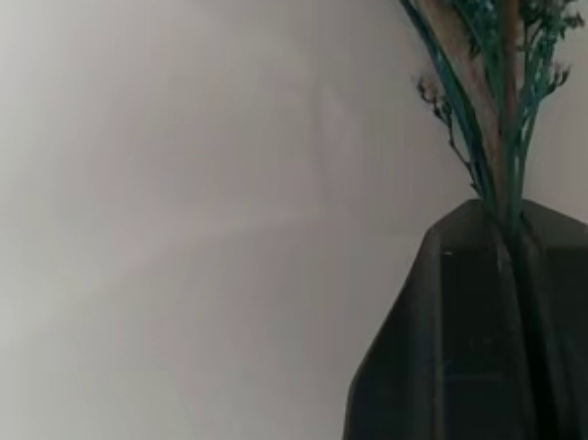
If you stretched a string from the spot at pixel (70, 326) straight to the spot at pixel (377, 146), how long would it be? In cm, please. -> 5.0 cm
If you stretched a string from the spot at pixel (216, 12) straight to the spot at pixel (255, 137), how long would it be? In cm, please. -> 1.9 cm
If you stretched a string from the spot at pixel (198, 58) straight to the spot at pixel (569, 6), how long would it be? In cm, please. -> 5.3 cm
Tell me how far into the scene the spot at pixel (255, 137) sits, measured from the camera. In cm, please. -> 11.2 cm
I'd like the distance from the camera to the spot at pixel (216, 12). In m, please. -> 0.112 m
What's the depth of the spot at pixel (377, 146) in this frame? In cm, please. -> 10.8 cm
